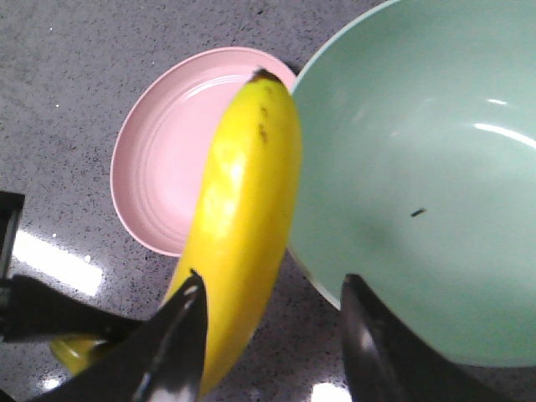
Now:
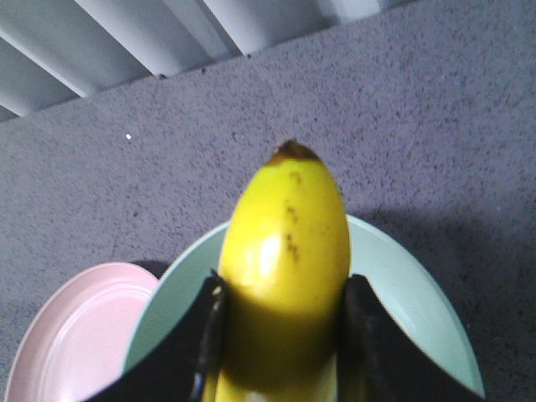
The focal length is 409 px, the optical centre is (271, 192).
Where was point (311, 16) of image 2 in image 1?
out of view
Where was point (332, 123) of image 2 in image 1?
out of view
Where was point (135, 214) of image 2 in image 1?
[259, 12]
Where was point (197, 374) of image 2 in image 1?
on the gripper
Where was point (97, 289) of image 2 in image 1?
[214, 74]
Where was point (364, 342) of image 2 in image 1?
on the gripper
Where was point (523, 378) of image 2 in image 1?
out of view
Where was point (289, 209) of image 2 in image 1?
moved
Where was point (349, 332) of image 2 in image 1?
on the gripper
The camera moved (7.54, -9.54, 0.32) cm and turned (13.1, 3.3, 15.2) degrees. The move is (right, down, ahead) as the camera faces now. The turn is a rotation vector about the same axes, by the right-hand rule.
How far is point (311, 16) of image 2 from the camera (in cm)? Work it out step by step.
Match in image 1: out of view, so can't triangulate
Estimated depth ≈ 44.5 cm
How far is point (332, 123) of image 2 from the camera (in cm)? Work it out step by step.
Match in image 1: out of view, so can't triangulate
Estimated depth ≈ 37.6 cm
